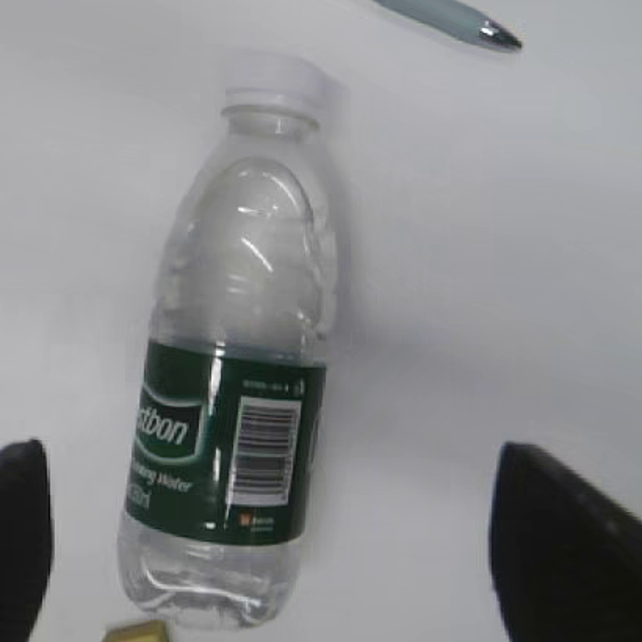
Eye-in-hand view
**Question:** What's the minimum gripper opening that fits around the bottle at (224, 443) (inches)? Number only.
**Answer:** 2.2

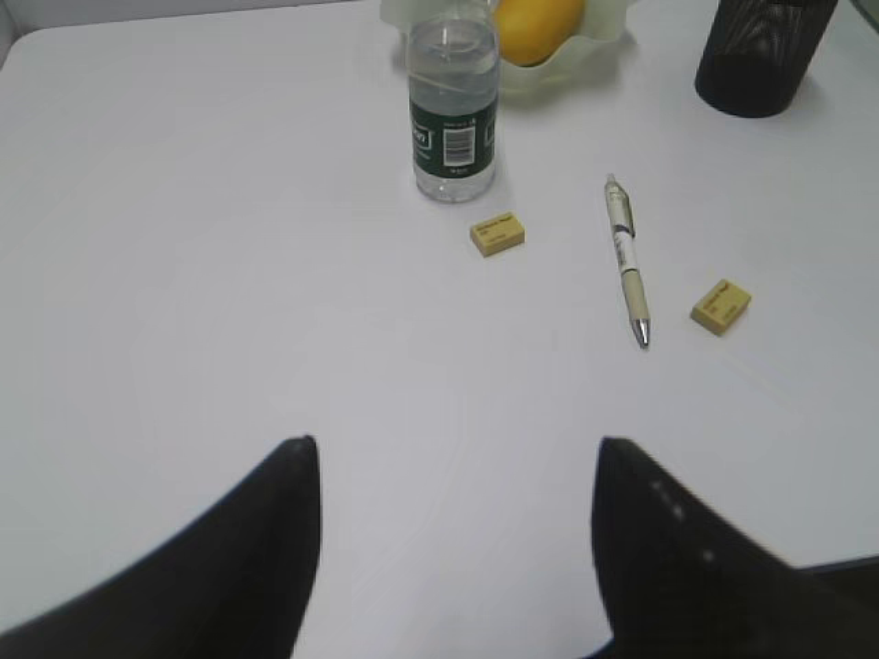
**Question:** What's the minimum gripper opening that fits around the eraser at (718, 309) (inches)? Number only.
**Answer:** 0.8

